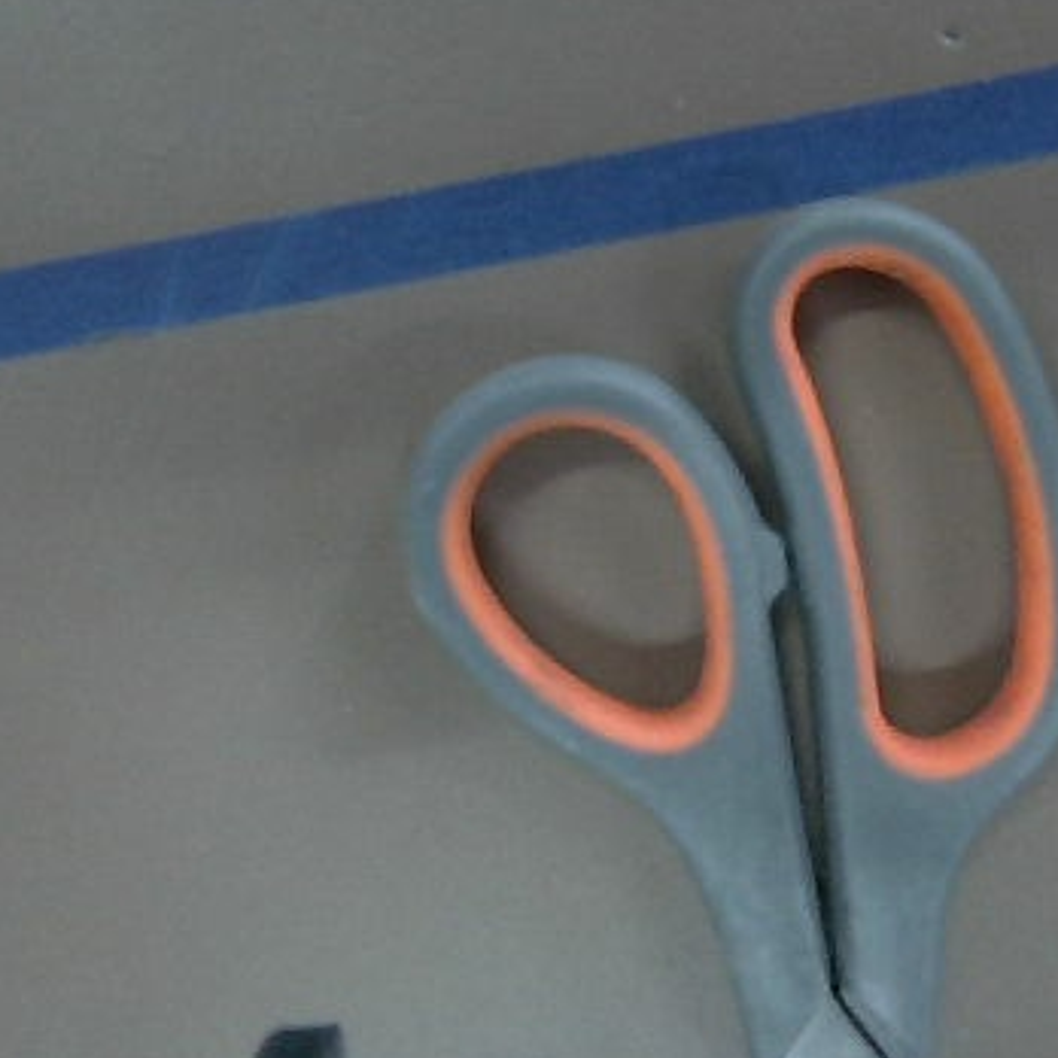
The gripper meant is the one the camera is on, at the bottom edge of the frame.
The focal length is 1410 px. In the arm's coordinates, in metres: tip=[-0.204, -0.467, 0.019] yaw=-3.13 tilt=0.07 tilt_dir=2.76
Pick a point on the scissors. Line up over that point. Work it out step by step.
Scissors: pixel (813, 636)
Going straight down, the gripper lands at: (749, 996)
Offset right in the image ≈ 0.009 m
Offset up in the image ≈ 0.045 m
Image right, in the arm's axes = (cos(yaw), sin(yaw)) = (cos(-3.13), sin(-3.13)) = (-1.000, -0.012)
Image up, in the arm's axes = (-sin(yaw), cos(yaw)) = (0.012, -1.000)
Move = offset right × image right + offset up × image up = 0.009 × (-1.000, -0.012) + 0.045 × (0.012, -1.000) = (-0.008, -0.045) m
New position = tip + move = (-0.204, -0.467) + (-0.008, -0.045) = (-0.212, -0.512) m
Length of the move = √((-0.008)² + (-0.045)²) = 0.046 m
Lined up to begin with (within 0.02 m)? 0.046 ≥ 0.02, so no
